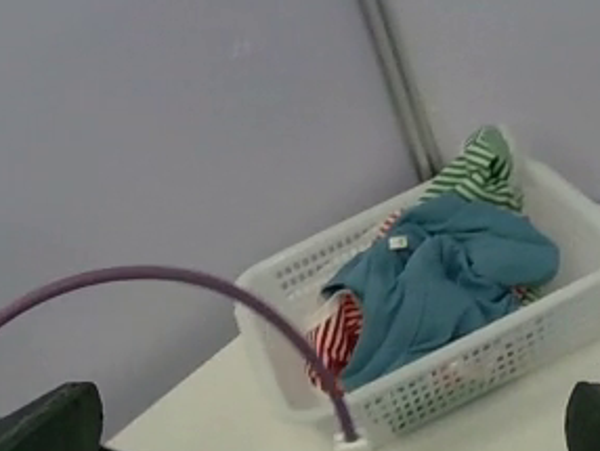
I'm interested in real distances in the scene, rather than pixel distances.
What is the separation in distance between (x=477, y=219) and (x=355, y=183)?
1.051ft

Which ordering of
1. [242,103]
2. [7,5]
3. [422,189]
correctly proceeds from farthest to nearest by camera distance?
[242,103], [422,189], [7,5]

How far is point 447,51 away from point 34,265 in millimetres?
530

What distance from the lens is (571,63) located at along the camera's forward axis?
2.788 ft

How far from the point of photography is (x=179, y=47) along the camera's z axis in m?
0.906

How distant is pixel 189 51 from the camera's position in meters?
0.914

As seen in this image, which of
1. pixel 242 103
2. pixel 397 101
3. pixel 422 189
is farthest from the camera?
pixel 397 101

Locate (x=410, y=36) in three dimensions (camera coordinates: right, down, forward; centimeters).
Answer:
(13.7, -23.2, 102.9)

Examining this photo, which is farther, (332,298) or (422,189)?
(422,189)

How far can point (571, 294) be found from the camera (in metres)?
0.681

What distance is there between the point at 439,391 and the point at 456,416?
0.164ft

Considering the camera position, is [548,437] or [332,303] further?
[332,303]

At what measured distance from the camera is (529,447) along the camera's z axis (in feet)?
2.257

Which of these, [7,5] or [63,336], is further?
[63,336]

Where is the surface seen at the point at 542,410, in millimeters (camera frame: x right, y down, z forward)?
(218, 166, 718)

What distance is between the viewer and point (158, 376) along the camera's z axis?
3.250ft

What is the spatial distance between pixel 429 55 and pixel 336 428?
522 millimetres

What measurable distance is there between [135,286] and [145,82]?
8.93 inches

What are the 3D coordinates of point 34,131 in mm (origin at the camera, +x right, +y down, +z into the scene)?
(-263, -92, 838)

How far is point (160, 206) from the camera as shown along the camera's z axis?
3.081 feet

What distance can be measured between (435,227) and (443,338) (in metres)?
0.122

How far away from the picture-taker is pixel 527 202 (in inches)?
33.84

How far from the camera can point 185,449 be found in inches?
33.44
